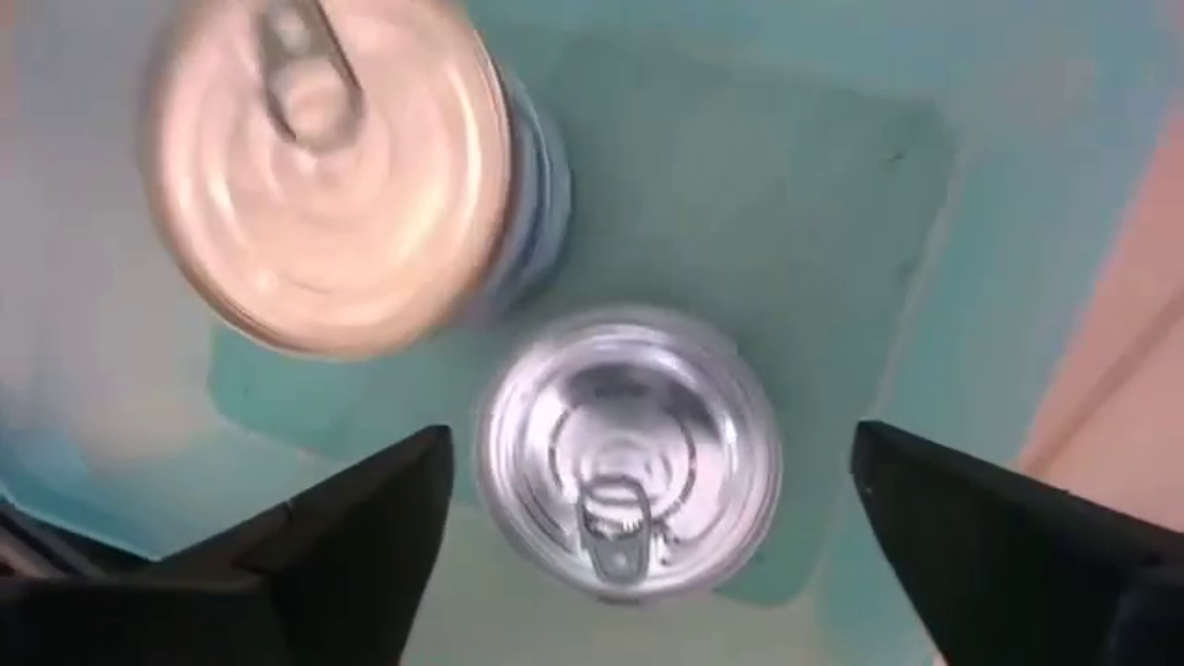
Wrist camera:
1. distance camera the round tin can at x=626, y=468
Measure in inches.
6.9 inches.
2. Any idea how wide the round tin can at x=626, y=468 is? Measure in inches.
3.6 inches.
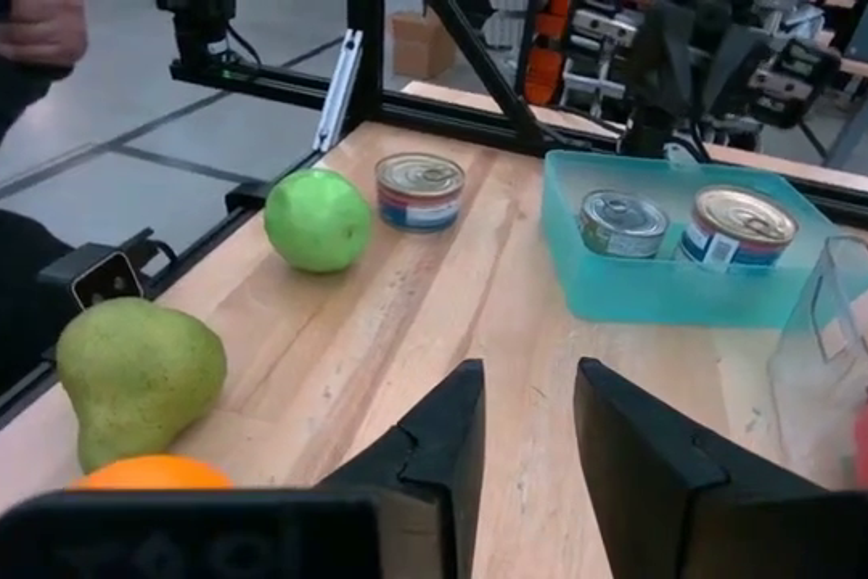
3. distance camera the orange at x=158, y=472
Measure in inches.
7.9 inches.
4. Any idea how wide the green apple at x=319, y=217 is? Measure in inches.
3.1 inches.
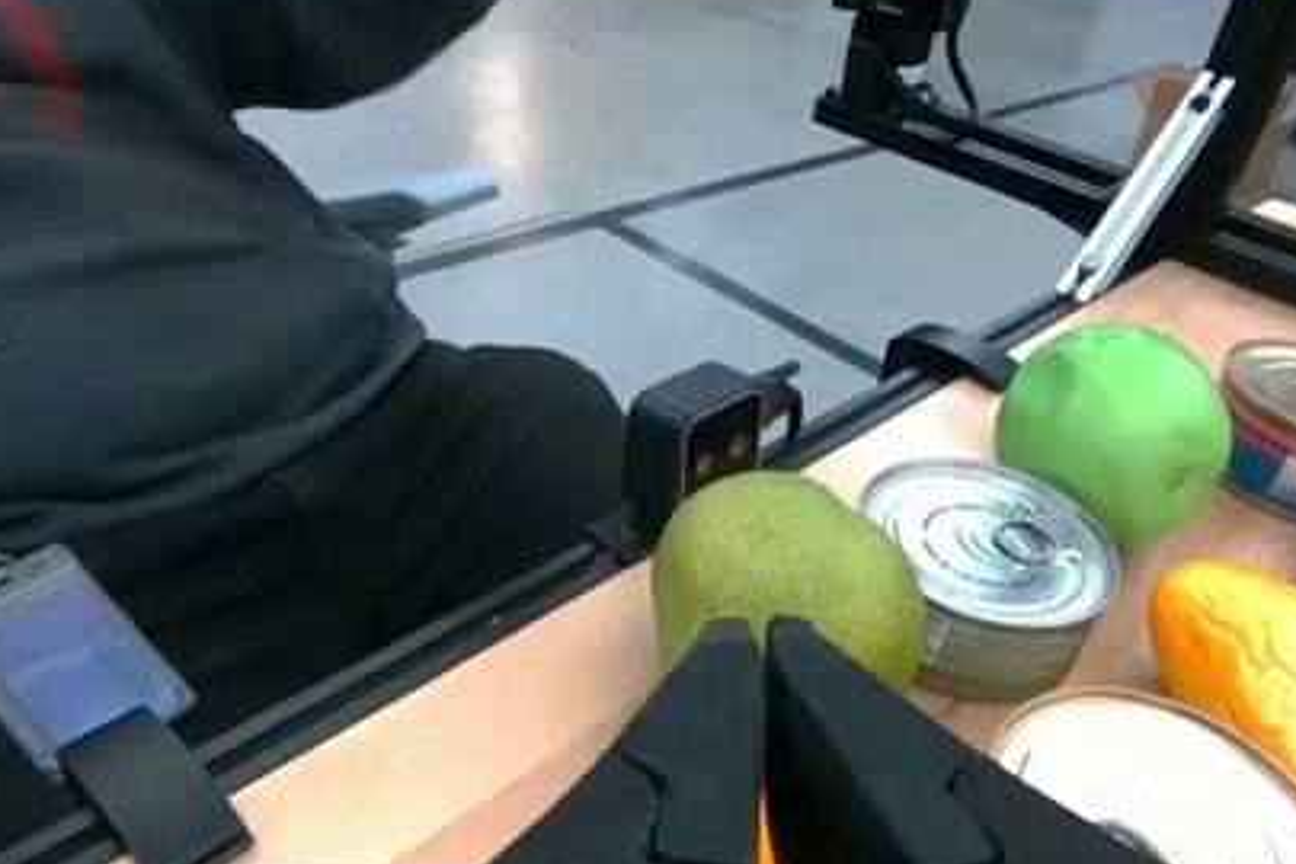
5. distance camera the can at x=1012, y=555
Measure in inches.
13.3 inches.
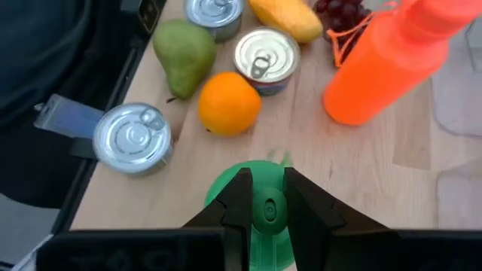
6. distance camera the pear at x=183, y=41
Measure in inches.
11.4 inches.
